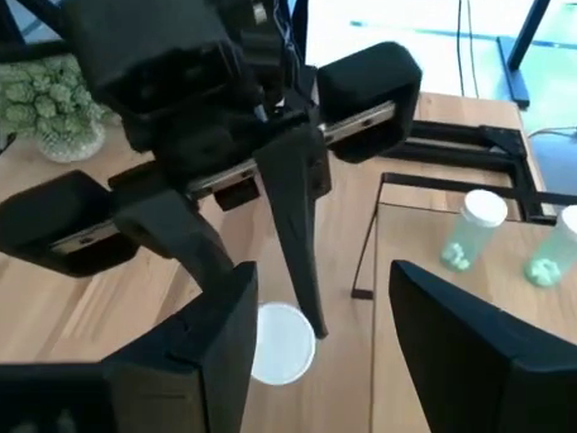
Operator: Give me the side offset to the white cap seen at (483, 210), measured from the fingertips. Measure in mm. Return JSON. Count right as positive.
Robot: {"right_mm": 111}
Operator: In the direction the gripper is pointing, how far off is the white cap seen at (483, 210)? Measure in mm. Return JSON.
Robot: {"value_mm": 145}
